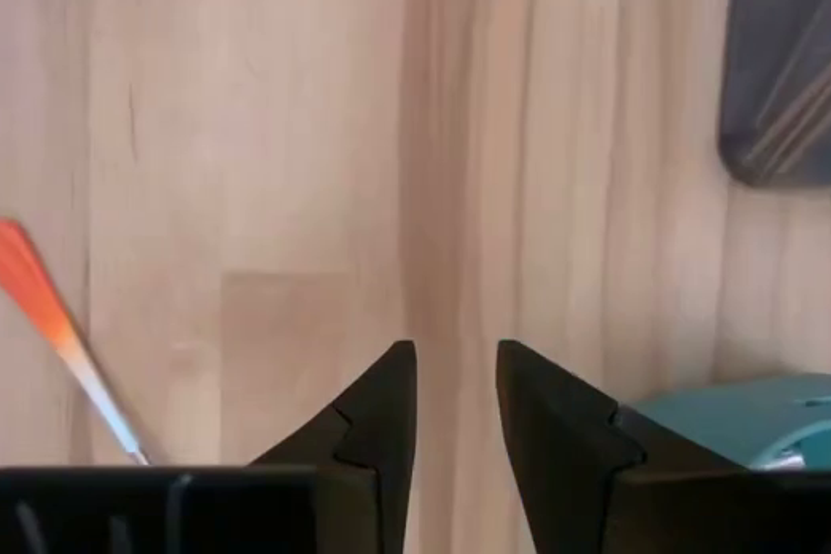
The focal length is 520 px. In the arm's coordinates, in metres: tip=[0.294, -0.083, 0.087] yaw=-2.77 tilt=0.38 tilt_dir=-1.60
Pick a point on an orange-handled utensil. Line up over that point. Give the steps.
Orange-handled utensil: pixel (2, 250)
Where the gripper would land: (406, 314)
Offset right in the picture ~ -0.142 m
Offset up in the picture ~ 0.024 m
Picture right, in the arm's axes = (cos(yaw), sin(yaw)) = (cos(-2.77), sin(-2.77)) = (-0.932, -0.363)
Picture up, in the arm's axes = (-sin(yaw), cos(yaw)) = (0.363, -0.932)
Move = offset right * picture right + offset up * picture up = -0.142 * (-0.932, -0.363) + 0.024 * (0.363, -0.932) = (0.141, 0.029) m
New position = tip + move = (0.294, -0.083) + (0.141, 0.029) = (0.435, -0.054) m
Distance to move = sqrt(0.141**2 + 0.029**2) = 0.144 m
Lined up to begin with (within 0.02 m)? 0.144 >= 0.02, so no
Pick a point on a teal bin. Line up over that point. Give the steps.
Teal bin: pixel (798, 421)
Where the gripper would land: (406, 314)
Offset right in the picture ~ 0.109 m
Offset up in the picture ~ -0.026 m
Picture right, in the arm's axes = (cos(yaw), sin(yaw)) = (cos(-2.77), sin(-2.77)) = (-0.932, -0.363)
Picture up, in the arm's axes = (-sin(yaw), cos(yaw)) = (0.363, -0.932)
Move = offset right * picture right + offset up * picture up = 0.109 * (-0.932, -0.363) + (-0.026) * (0.363, -0.932) = (-0.111, -0.015) m
New position = tip + move = (0.294, -0.083) + (-0.111, -0.015) = (0.183, -0.098) m
Distance to move = sqrt((-0.111)**2 + (-0.015)**2) = 0.112 m
Lined up to begin with (within 0.02 m)? 0.112 >= 0.02, so no
